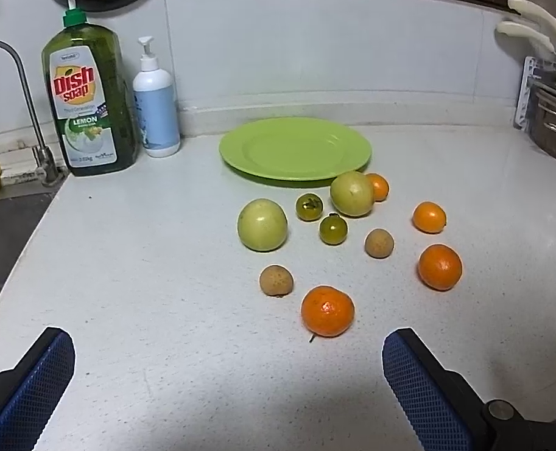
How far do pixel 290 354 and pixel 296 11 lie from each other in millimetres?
527

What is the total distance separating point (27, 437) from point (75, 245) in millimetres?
358

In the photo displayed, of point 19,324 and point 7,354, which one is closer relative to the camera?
point 7,354

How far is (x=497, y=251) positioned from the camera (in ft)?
1.22

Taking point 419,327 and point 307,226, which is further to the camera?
point 307,226

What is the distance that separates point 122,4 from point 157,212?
13.81 inches

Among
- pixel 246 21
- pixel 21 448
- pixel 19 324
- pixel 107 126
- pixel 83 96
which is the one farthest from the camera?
pixel 246 21

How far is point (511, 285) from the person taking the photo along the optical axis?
0.33 meters

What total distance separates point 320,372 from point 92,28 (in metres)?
0.50

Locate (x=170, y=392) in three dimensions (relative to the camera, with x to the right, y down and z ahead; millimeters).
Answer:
(-74, 121, 242)

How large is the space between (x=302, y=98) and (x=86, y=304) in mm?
495

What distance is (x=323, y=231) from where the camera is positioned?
14.81 inches

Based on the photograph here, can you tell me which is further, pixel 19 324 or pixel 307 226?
pixel 307 226

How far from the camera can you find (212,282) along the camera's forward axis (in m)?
0.34

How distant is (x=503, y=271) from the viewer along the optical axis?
1.127 ft

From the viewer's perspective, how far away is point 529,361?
252mm

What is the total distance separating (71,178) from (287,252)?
1.208 ft

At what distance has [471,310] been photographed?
0.996 ft

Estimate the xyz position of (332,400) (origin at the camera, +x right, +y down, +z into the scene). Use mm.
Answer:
(41, 121, 240)

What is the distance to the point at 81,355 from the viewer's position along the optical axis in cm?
26.0

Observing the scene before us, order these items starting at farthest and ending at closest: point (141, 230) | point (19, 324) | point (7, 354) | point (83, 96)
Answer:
point (83, 96)
point (141, 230)
point (19, 324)
point (7, 354)

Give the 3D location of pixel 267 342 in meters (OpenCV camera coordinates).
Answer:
(-0.007, 0.091, 0.283)

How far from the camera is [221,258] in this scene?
14.35 inches
